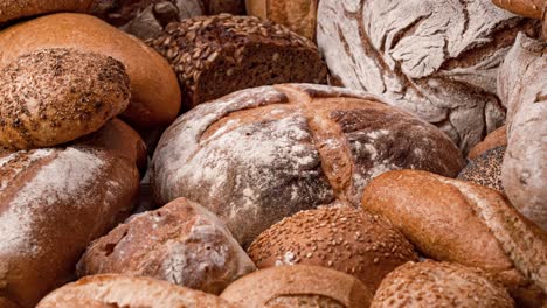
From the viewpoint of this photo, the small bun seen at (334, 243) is 655 millimetres away.
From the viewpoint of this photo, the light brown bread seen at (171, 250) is 635 millimetres away.
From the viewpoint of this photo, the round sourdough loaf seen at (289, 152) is 761 millimetres away.
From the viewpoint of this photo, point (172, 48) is 935 millimetres away.
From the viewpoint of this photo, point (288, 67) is 942 millimetres away.
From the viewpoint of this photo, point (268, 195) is 743 millimetres away.
